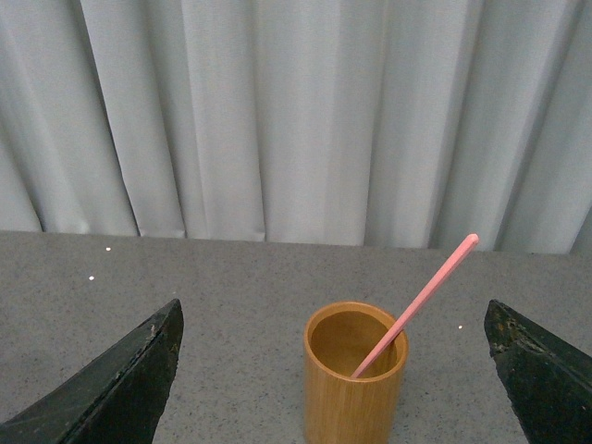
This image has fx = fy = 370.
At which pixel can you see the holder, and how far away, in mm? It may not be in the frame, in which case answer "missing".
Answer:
(354,380), 263 mm
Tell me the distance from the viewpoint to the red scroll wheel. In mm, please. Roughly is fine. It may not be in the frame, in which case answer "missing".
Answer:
missing
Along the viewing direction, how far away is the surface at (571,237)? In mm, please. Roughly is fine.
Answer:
598 mm.
